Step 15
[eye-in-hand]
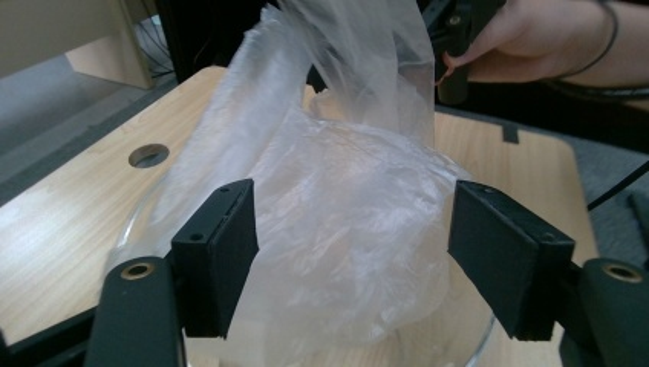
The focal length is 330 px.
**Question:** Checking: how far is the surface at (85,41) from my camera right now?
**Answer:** Roughly 151.5 centimetres.

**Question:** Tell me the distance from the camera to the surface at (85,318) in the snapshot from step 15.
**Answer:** Roughly 6.1 centimetres.

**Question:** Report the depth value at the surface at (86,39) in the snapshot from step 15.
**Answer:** Roughly 151.7 centimetres.

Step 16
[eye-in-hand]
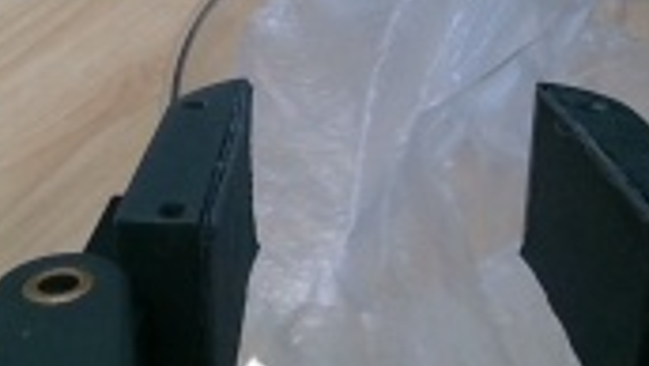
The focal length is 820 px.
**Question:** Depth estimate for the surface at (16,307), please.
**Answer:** Roughly 6.8 centimetres.

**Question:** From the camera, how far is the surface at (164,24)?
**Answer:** Roughly 41.4 centimetres.

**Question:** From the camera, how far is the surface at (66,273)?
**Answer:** Roughly 7.2 centimetres.

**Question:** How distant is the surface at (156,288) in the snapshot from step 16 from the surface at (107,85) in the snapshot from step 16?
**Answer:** Roughly 31.9 centimetres.

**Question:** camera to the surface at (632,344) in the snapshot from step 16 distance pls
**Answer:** Roughly 8.1 centimetres.

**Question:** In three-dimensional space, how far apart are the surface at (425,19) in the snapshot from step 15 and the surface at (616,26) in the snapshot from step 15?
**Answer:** Roughly 16.6 centimetres.

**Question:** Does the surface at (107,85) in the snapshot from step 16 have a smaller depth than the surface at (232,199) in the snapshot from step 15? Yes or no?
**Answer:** No.

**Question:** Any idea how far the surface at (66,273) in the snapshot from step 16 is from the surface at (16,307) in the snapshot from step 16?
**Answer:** Roughly 0.6 centimetres.

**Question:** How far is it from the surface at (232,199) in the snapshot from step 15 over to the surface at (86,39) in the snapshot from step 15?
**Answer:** Roughly 190.7 centimetres.

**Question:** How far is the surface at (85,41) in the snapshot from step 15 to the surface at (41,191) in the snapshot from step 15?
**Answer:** Roughly 153.2 centimetres.

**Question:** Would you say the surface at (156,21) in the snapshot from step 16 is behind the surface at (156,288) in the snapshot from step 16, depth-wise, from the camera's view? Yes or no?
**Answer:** Yes.

